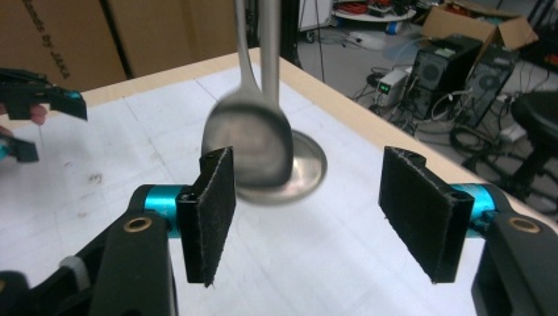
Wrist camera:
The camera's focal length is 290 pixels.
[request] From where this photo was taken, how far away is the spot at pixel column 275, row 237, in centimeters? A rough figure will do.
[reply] The depth is 30 cm.
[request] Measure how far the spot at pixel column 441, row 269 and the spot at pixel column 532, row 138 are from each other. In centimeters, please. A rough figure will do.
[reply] Close to 108 cm.
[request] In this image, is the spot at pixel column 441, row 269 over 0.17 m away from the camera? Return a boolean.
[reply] false
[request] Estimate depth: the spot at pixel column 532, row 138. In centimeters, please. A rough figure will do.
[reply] 86 cm.
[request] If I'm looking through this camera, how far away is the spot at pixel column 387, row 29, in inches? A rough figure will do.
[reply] It's 105 in away.
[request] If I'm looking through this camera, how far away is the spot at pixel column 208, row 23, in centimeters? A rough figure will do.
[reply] Its depth is about 184 cm.
